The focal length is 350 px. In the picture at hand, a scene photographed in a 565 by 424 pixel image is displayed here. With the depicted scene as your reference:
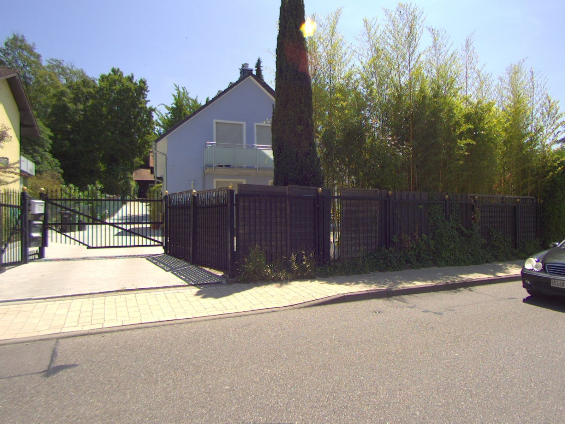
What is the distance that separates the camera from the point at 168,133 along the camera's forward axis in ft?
53.6

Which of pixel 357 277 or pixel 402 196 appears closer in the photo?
pixel 357 277

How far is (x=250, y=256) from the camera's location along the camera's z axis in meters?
7.28

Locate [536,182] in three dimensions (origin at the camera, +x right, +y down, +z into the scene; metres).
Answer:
(8.95, -0.99, 12.47)

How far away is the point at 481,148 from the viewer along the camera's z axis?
36.4 feet

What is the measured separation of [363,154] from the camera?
10.0 meters

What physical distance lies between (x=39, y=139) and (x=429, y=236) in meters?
40.5

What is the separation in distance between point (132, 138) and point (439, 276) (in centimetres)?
5143

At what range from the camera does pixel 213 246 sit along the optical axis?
7769 mm

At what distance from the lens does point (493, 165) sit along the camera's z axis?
10699 millimetres

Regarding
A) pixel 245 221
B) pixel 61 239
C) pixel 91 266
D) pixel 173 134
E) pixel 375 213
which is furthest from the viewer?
pixel 173 134

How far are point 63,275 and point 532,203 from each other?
48.0 ft

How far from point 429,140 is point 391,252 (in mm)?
3494

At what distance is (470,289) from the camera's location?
7036 millimetres

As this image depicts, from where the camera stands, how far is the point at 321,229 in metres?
8.08

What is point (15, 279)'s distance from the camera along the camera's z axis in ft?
21.8

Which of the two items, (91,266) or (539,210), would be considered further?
(539,210)

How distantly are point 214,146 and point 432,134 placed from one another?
31.0 feet

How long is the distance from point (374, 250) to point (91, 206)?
23.6 metres

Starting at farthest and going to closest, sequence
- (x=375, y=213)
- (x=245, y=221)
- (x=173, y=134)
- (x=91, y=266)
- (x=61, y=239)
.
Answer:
(x=173, y=134) > (x=61, y=239) > (x=375, y=213) > (x=91, y=266) > (x=245, y=221)

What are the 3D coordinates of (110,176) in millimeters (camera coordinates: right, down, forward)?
(-23248, -4549, 46543)

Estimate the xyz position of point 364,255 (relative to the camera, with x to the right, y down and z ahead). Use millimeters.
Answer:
(2051, 1055, 8743)
